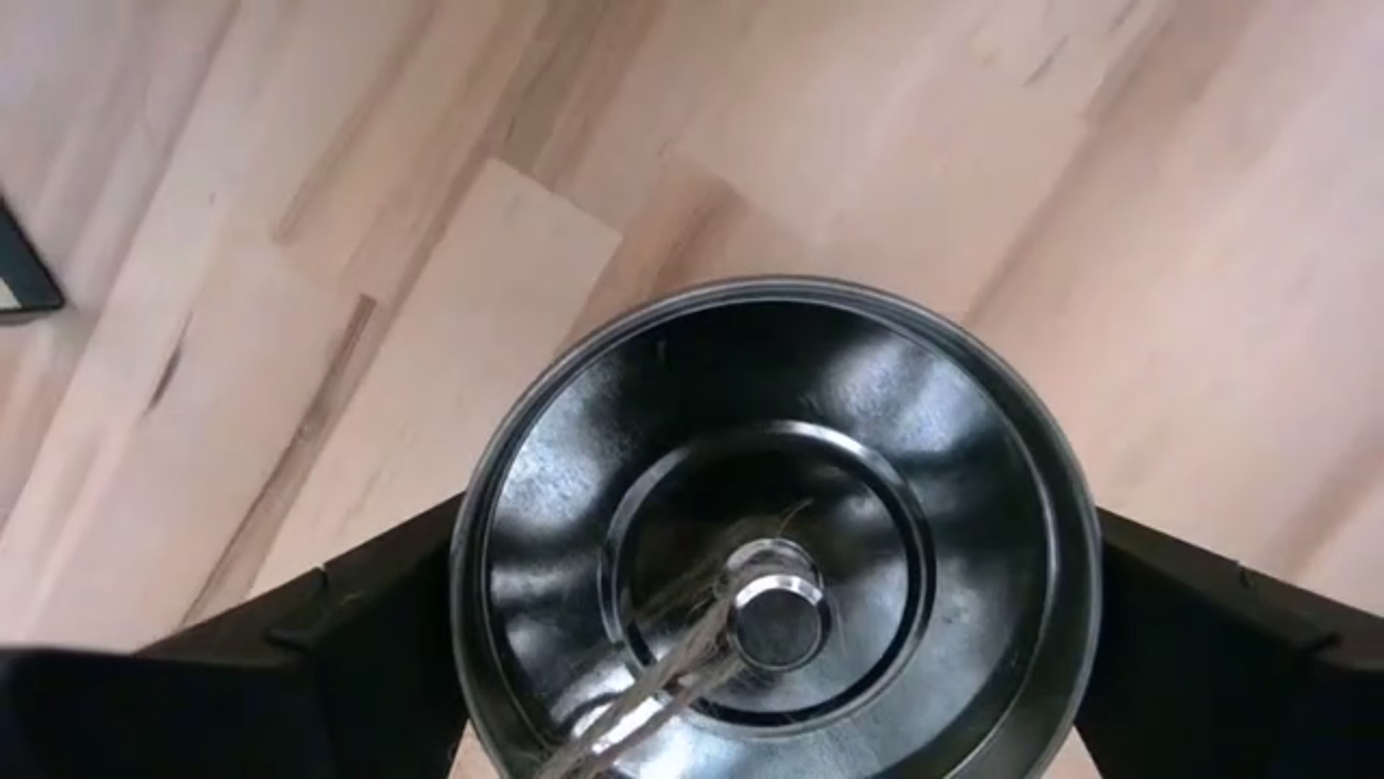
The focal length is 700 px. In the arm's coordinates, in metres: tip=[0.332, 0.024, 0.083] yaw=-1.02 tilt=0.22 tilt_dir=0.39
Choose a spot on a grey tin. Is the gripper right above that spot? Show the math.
Grey tin: pixel (773, 548)
Spot straight below the gripper: (762, 518)
Offset right in the image ≈ -0.002 m
Offset up in the image ≈ 0.005 m (as if seen from straight overhead; perspective puts the point's pixel below the landing spot)
Image right, in the arm's axes = (cos(yaw), sin(yaw)) = (cos(-1.02), sin(-1.02)) = (0.523, -0.852)
Image up, in the arm's axes = (-sin(yaw), cos(yaw)) = (0.852, 0.523)
Move = offset right · image right + offset up · image up = -0.002 · (0.523, -0.852) + 0.005 · (0.852, 0.523) = (0.003, 0.004) m
Goal = tip + move = (0.332, 0.024) + (0.003, 0.004) = (0.335, 0.028) m
Distance to move = √(0.003² + 0.004²) = 0.005 m
Lined up (within 0.02 m)? 0.005 < 0.02, so yes
